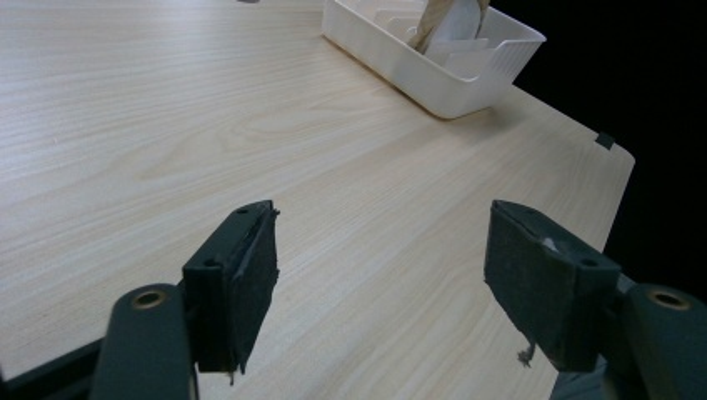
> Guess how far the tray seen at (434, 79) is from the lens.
356 mm.
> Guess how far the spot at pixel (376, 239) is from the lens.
234 mm.
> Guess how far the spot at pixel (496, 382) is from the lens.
186 mm.
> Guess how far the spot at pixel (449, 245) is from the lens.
250 mm.
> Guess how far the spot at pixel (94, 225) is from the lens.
184 mm.
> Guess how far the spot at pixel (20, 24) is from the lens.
292 mm.
